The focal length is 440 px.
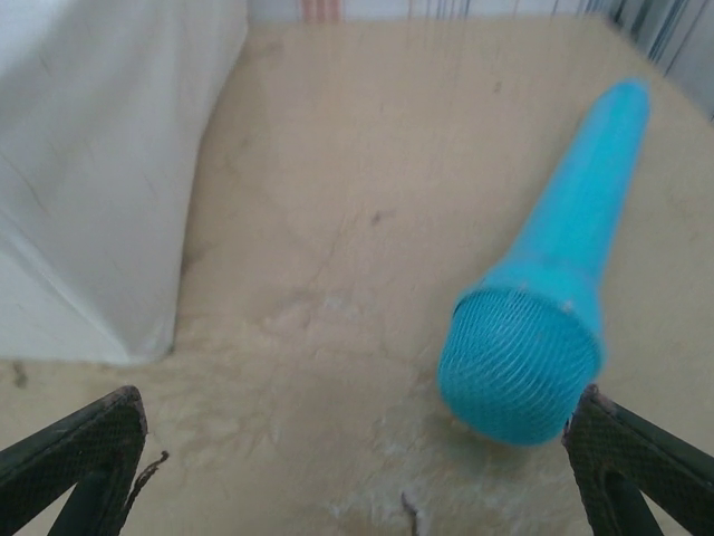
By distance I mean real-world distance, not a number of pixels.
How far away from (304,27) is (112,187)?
0.29 m

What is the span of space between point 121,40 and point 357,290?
12.7 centimetres

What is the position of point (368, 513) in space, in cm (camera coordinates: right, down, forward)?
(0.4, 7.7, 13.6)

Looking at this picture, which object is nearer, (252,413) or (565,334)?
(565,334)

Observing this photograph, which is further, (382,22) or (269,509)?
(382,22)

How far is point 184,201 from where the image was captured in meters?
0.21

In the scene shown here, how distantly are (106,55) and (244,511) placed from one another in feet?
0.49

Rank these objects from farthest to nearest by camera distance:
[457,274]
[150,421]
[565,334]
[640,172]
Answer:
[640,172], [457,274], [150,421], [565,334]

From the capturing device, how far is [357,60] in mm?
330

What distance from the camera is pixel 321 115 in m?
0.28

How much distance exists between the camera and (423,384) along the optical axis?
16.3cm

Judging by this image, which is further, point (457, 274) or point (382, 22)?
point (382, 22)

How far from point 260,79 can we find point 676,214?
0.27 meters

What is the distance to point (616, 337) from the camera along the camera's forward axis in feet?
0.57

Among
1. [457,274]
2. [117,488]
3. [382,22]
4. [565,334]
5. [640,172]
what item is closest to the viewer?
[117,488]

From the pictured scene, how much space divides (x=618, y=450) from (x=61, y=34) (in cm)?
16.4

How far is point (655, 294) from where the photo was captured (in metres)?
0.19

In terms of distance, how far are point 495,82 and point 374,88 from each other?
0.09 meters

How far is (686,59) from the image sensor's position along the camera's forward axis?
0.37 metres

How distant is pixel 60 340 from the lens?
0.510ft

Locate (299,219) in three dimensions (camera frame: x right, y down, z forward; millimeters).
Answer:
(-27, -23, 220)

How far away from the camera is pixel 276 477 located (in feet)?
0.47

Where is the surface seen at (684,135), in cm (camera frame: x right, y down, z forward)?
(20.0, -7.9, 26.4)
